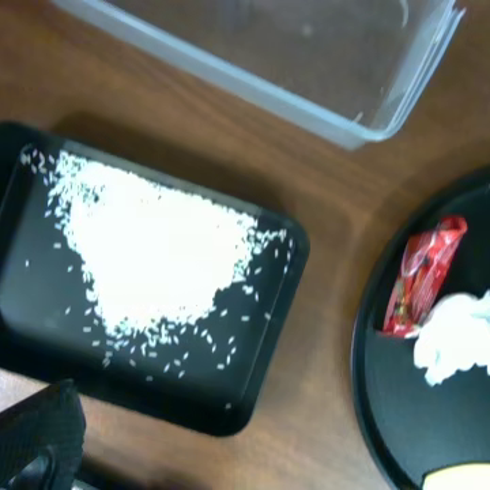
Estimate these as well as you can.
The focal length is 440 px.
Does moving the red snack wrapper located at (430, 249) to the image centre require increasing its x-coordinate?

no

Moving the black tray located at (4, 301) the least distance sideways to touch a side border, which border, left or right, would it touch?

left

Is the red snack wrapper located at (430, 249) neither right of the centre nor in the exact middle of the photo?

no

